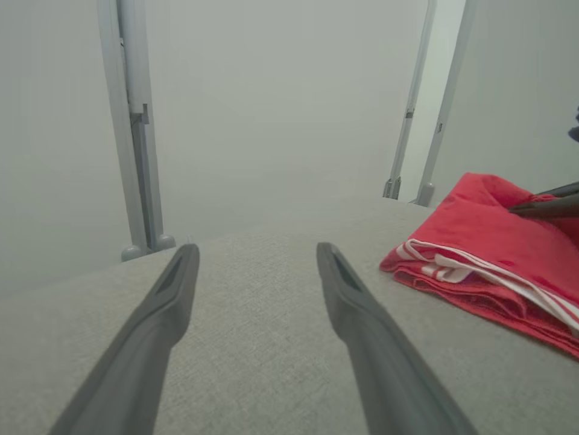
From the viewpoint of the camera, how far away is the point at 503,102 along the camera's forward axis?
91.1cm

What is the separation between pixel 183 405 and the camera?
149mm

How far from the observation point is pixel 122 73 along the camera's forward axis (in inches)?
18.71

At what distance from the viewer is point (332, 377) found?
17.5 cm

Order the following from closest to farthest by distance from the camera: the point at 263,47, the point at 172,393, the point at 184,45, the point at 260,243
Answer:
the point at 172,393 → the point at 260,243 → the point at 184,45 → the point at 263,47

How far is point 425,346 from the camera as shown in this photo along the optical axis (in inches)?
8.17

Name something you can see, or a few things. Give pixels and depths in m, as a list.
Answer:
- garment (487, 260): 0.265 m

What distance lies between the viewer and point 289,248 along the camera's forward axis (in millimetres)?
341

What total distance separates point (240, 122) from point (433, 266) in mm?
528

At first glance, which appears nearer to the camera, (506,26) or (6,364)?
(6,364)

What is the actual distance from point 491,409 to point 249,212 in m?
0.65

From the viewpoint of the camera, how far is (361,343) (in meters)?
0.07

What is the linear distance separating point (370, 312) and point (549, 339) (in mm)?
231

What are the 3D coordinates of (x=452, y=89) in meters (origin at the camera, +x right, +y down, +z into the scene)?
(0.522, -0.412, 1.013)

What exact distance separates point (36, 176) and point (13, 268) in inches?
6.07

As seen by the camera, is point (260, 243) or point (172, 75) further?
point (172, 75)

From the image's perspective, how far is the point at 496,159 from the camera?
3.282ft

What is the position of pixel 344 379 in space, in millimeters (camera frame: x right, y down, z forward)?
(32, 96, 175)
